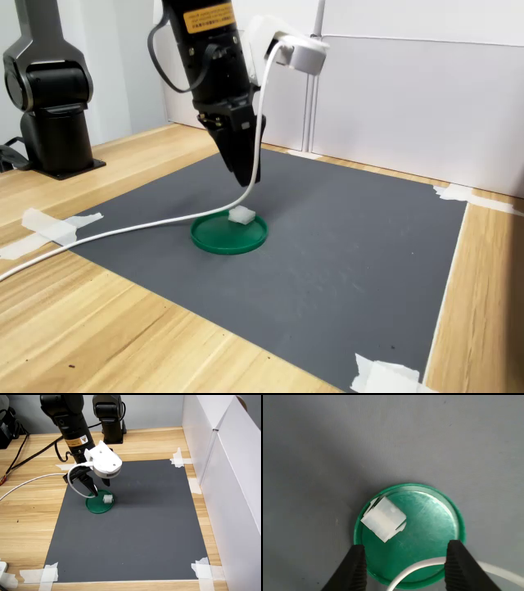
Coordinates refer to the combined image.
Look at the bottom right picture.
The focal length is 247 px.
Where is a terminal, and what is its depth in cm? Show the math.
Pixel: (384, 518)
Edges: (370, 505), (398, 531)
Span in the image = √((398 − 370)² + (531 − 505)²) = 38 px
True span ≈ 3.1 cm
Distance = focal length × true span ÷ span in the image = 247 × 3.1 ÷ 38 = 20.2 cm
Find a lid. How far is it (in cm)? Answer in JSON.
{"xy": [434, 517], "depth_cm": 19.9}
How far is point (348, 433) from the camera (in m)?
0.186
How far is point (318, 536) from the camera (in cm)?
20.3
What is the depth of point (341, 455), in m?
0.189
